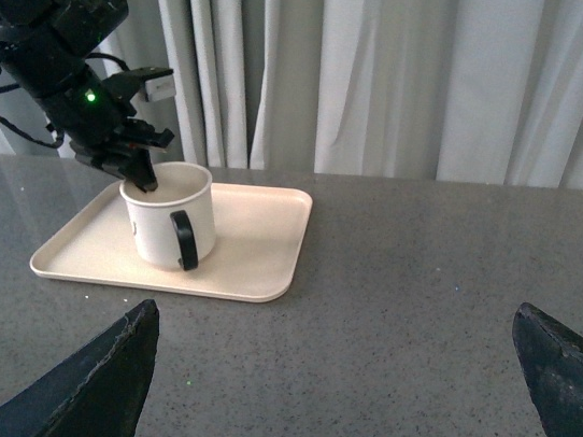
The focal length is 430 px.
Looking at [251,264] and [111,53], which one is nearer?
[251,264]

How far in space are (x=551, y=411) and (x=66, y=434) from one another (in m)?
0.090

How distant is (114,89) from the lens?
382 millimetres

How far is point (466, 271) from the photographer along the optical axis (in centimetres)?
47.6

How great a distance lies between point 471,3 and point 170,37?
0.396 m

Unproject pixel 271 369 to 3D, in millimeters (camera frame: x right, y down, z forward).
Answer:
(-17, 132, 373)

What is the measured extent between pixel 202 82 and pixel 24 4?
0.327m

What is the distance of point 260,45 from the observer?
59.9 cm

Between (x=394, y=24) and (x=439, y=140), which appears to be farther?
(x=439, y=140)

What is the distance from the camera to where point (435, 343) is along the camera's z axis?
0.392 m

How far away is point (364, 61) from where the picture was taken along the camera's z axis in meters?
0.556

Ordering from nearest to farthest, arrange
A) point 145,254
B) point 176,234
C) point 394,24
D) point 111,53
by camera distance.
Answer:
point 176,234 → point 145,254 → point 394,24 → point 111,53

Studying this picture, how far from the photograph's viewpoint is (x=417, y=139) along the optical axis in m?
0.643

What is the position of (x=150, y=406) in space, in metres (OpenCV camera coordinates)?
(-0.114, 0.152, 0.347)

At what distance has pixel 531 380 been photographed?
3.57 inches

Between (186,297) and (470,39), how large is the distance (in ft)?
1.514

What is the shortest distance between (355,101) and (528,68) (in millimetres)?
220

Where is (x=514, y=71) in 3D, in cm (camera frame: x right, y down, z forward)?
(28.1, -18.5, 52.8)

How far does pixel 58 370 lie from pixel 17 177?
0.751m

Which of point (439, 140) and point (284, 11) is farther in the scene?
point (439, 140)

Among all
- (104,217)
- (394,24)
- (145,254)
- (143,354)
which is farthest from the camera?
(104,217)

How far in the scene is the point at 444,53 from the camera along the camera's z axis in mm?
567

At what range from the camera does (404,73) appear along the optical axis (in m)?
0.574
